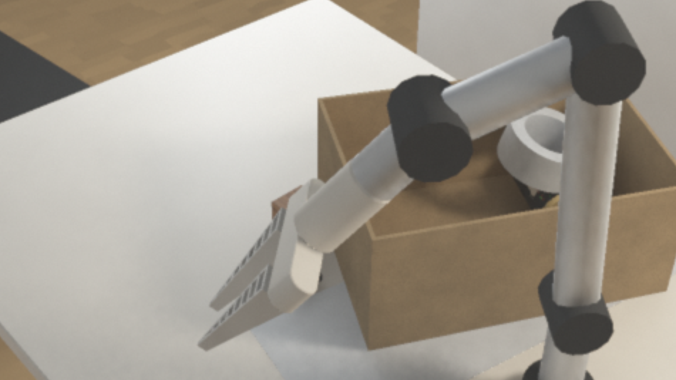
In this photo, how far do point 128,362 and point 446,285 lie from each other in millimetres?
357

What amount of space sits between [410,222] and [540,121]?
0.212 m

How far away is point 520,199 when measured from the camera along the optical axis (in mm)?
1407

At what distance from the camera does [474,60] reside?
196.9 centimetres

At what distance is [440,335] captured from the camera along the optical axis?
1227mm

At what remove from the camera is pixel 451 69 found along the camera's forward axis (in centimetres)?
203.3

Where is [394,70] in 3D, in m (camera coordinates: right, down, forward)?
(0.088, -0.186, 1.646)

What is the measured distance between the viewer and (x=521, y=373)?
3.895 ft

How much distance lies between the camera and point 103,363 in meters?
1.204

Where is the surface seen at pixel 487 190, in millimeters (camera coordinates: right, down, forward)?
(201, 1, 1422)

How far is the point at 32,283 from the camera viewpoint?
4.253ft

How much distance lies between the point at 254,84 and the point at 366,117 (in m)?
0.336

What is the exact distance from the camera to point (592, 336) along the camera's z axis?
1.035 m

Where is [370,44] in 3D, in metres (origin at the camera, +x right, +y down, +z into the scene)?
(0.052, -0.233, 1.701)

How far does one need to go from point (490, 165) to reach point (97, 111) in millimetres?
568

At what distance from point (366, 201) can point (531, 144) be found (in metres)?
0.443

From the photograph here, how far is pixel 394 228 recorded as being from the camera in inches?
53.70
